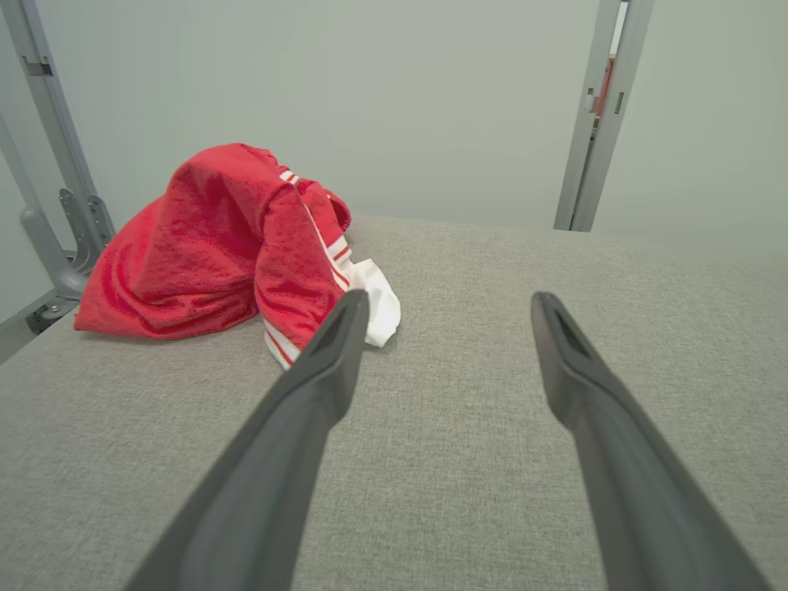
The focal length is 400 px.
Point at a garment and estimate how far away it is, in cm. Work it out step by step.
Position in the image: (231, 251)
Edges: (121, 229), (384, 277)
Size in the image = sqrt((384 - 121)**2 + (277 - 229)**2) = 267 px
True size ~ 20.0 cm
Distance from the camera = focal length * true size / size in the image = 400 * 20.0 / 267 = 30.0 cm
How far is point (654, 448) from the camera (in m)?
0.064
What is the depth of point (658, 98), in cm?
66.3
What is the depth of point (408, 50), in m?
0.653
